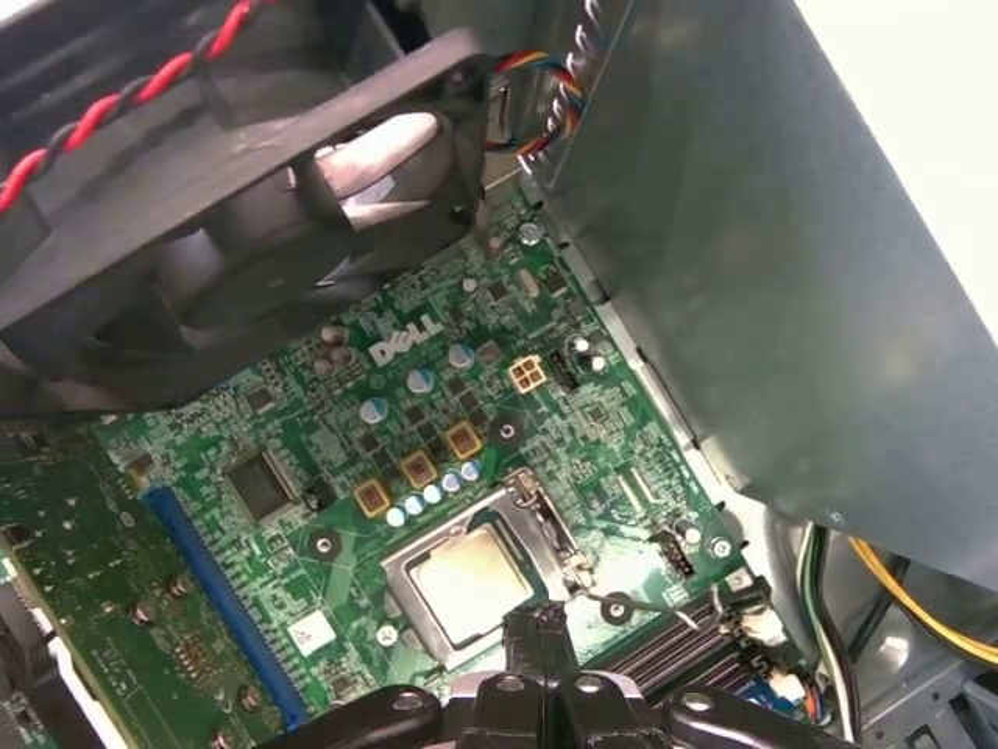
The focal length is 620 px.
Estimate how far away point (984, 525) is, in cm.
10.6
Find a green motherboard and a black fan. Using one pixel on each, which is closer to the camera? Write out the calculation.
Green motherboard: pixel (368, 479), depth: about 21.1 cm
Black fan: pixel (119, 242), depth: about 7.4 cm
Comparison: 7.4 < 21.1
Closer: black fan
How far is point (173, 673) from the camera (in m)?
0.17
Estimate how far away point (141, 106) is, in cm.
7.2
